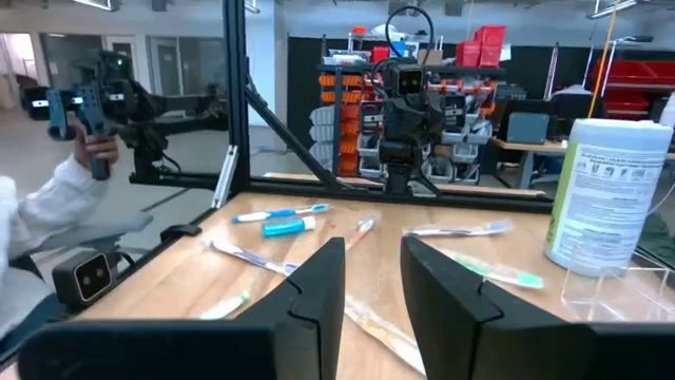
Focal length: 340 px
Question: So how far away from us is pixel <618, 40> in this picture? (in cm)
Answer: 441.0 centimeters

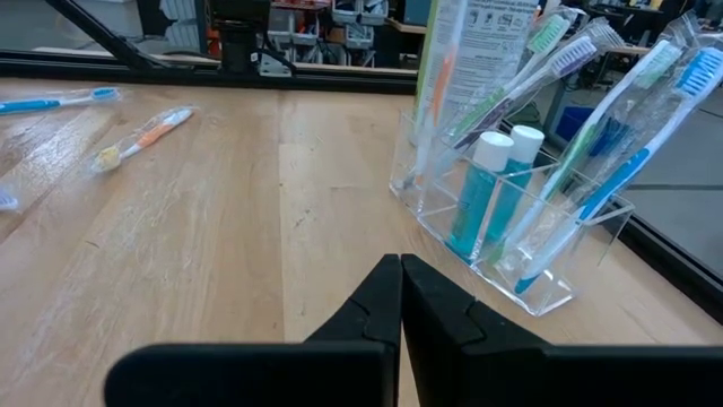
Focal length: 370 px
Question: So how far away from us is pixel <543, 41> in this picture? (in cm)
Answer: 28.2 centimeters

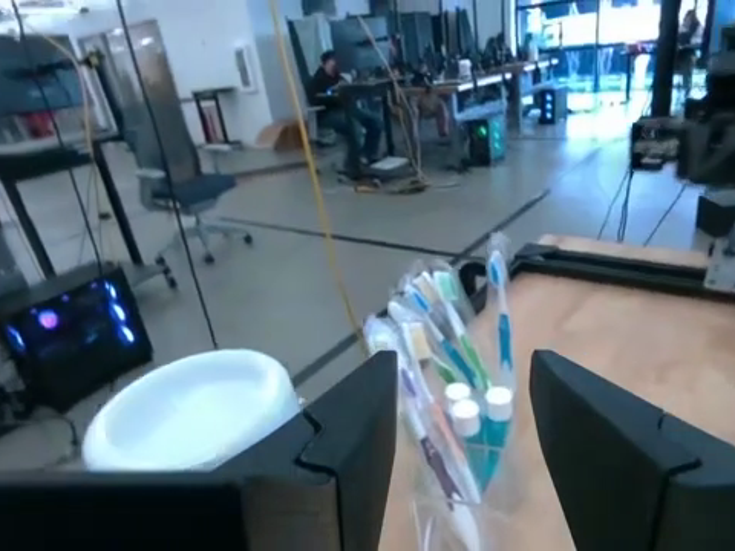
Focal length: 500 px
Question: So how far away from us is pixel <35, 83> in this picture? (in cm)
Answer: 257.6 centimeters

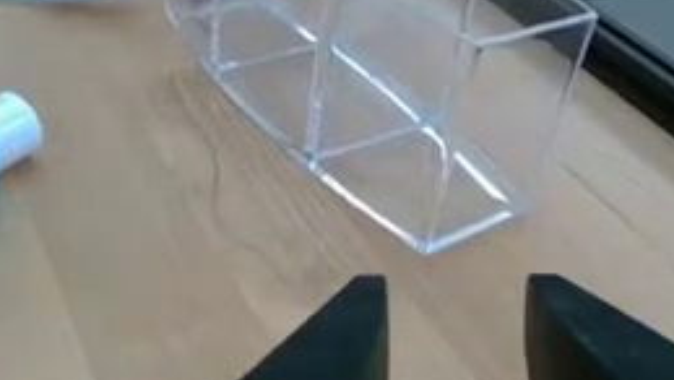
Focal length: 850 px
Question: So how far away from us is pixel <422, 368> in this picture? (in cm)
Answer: 24.1 centimeters

